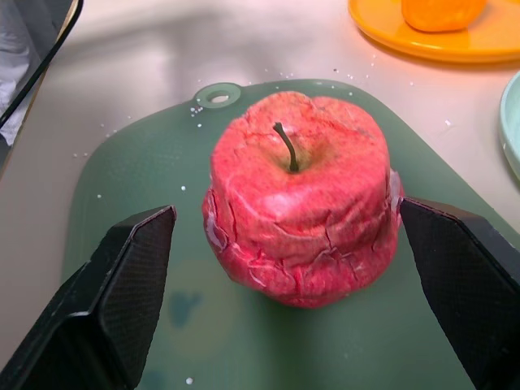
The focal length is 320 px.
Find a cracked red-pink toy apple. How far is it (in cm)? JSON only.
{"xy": [304, 235], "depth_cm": 9.4}
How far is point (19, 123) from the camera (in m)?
0.260
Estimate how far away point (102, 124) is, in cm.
24.4
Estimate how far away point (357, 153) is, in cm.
9.8
